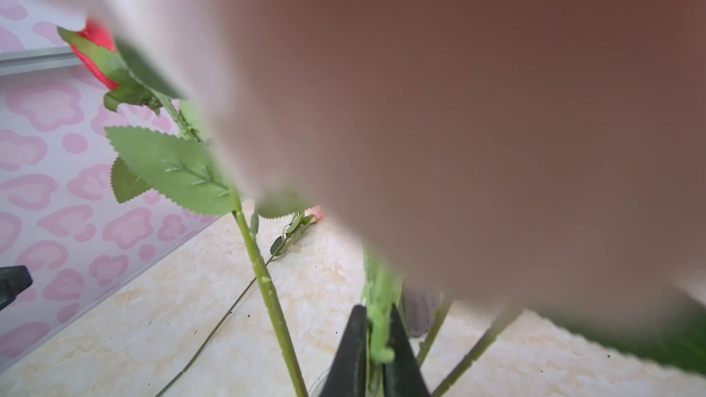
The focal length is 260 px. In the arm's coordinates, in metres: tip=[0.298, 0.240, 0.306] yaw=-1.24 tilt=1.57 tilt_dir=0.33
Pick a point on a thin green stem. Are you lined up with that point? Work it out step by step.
Thin green stem: pixel (378, 339)
Going straight down, the gripper lands at: (368, 318)
Offset right in the picture ≈ 0.004 m
Offset up in the picture ≈ -0.015 m
Picture right, in the arm's axes = (cos(yaw), sin(yaw)) = (cos(-1.24), sin(-1.24)) = (0.325, -0.946)
Picture up, in the arm's axes = (-sin(yaw), cos(yaw)) = (0.946, 0.325)
Move = offset right * picture right + offset up * picture up = 0.004 * (0.325, -0.946) + (-0.015) * (0.946, 0.325) = (-0.013, -0.009) m
Target = tip + move = (0.298, 0.240) + (-0.013, -0.009) = (0.285, 0.231) m
Distance to move = sqrt((-0.013)^2 + (-0.009)^2) = 0.016 m
Lined up (within 0.02 m)? 0.016 < 0.02, so yes
